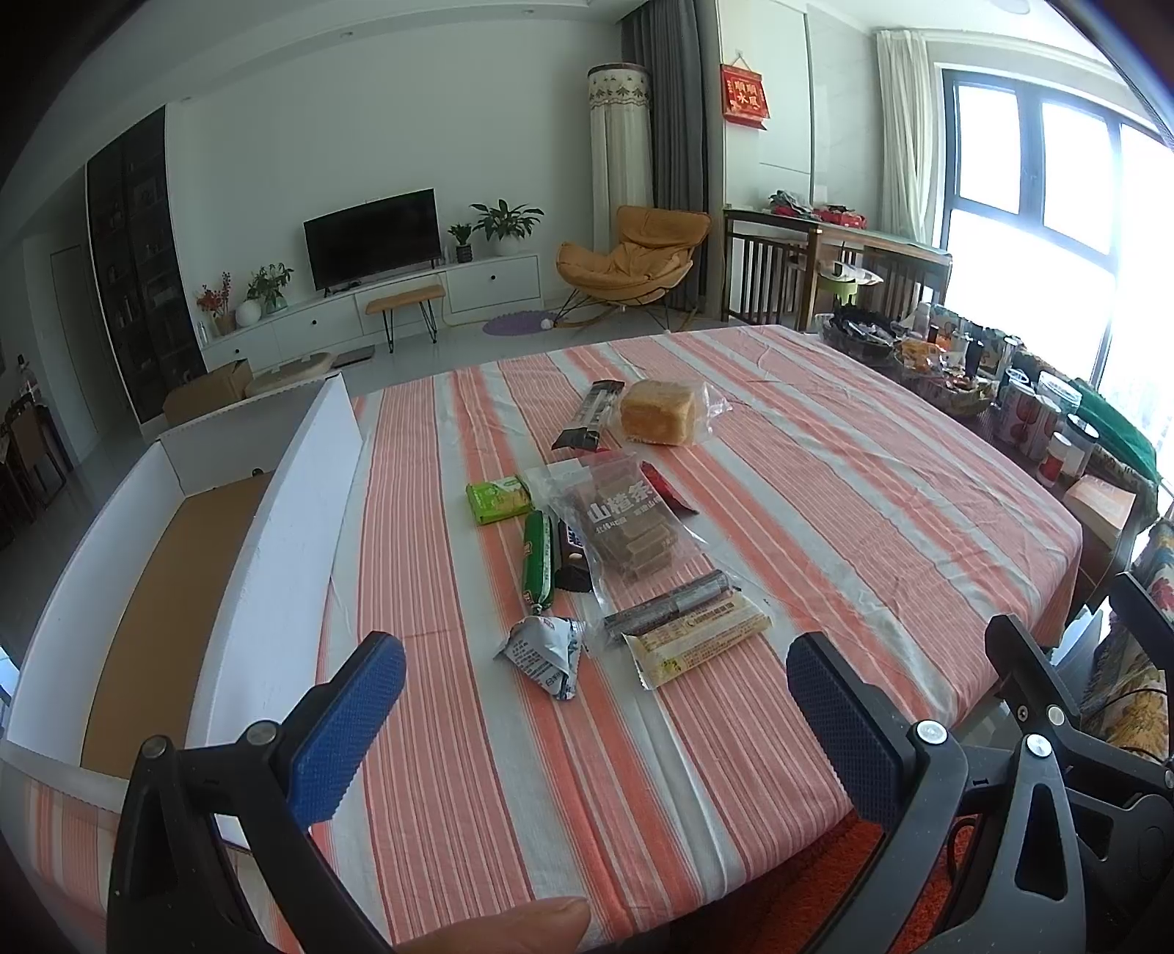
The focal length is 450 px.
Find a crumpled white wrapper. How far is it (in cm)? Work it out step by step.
Position in the image: (547, 654)
Opposite edges: (532, 680), (568, 619)
Size in the image = √((568 - 532)² + (680 - 619)²) = 71 px
True size ≈ 4.4 cm
Distance from the camera = focal length × true size / size in the image = 450 × 4.4 / 71 = 27.9 cm
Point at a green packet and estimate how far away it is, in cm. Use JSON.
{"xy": [501, 500], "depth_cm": 39.5}
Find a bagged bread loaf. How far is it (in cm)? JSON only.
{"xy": [659, 412], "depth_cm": 45.0}
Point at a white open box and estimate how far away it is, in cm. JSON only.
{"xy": [290, 529], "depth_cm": 27.9}
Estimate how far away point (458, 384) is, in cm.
62.8
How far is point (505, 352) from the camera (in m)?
2.10
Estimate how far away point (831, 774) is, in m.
0.20
